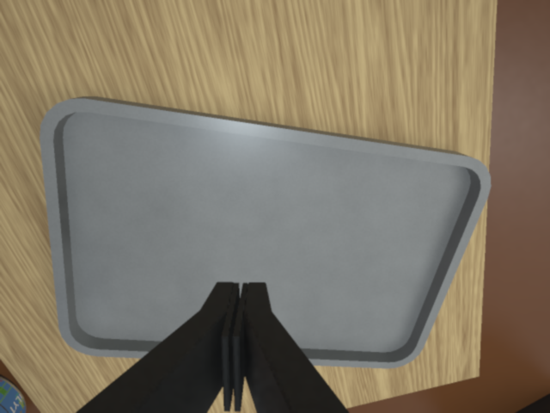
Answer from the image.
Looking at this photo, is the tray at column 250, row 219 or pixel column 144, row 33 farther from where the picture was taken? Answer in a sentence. It's the tray at column 250, row 219.
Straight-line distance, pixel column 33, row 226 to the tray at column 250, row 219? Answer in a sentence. I'd say 0.097 meters.
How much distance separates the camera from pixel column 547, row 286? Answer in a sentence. It's about 0.195 meters away.
